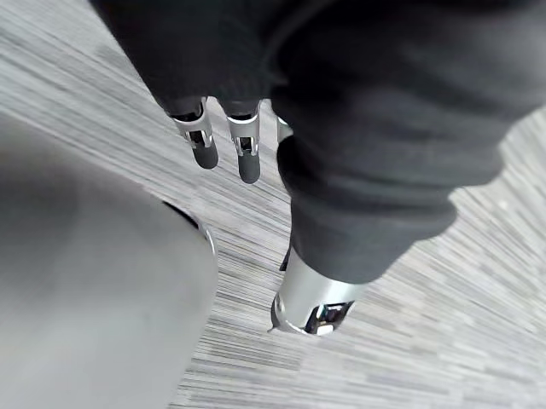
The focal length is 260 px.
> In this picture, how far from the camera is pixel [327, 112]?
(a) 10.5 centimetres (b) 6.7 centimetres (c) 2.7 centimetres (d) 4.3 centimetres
(b) 6.7 centimetres
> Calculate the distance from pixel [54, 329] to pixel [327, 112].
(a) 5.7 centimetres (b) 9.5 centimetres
(b) 9.5 centimetres
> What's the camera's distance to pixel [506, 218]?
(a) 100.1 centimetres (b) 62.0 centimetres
(a) 100.1 centimetres
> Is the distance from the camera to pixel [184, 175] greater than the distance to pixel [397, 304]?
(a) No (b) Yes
(a) No
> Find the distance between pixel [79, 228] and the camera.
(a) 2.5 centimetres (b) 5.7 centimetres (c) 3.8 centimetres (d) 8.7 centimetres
(d) 8.7 centimetres
